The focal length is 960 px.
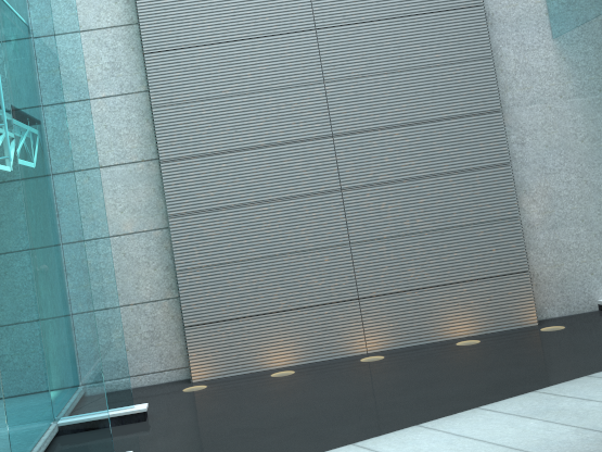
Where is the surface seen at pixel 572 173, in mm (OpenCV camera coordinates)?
(1615, -318, 5798)

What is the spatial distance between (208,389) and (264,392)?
44 cm

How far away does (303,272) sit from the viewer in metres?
5.45

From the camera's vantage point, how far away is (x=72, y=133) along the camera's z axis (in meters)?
4.57

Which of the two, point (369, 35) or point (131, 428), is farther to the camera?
point (369, 35)

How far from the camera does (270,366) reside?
545 cm

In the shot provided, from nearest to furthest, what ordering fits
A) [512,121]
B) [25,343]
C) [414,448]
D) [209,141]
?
[414,448], [25,343], [209,141], [512,121]

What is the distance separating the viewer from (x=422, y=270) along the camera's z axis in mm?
5522

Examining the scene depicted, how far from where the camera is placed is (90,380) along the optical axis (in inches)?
144

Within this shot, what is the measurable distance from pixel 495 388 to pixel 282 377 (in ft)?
4.47

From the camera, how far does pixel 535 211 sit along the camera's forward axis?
19.0ft

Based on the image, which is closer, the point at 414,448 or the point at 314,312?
the point at 414,448

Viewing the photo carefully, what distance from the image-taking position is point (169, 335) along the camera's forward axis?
18.3 feet

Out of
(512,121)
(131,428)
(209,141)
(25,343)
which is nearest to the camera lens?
(25,343)

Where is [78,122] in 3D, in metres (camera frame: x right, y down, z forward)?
(-1.07, -0.50, 4.57)

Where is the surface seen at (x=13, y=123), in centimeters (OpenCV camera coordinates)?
(-110, -39, 363)

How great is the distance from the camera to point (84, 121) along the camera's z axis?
4578mm

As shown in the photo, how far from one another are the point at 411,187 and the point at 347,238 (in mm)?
471

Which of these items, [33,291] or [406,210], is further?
[406,210]

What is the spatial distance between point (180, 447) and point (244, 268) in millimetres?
1612

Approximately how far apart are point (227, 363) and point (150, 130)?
1.40 meters

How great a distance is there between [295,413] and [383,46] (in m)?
2.27

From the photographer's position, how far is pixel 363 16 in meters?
5.48
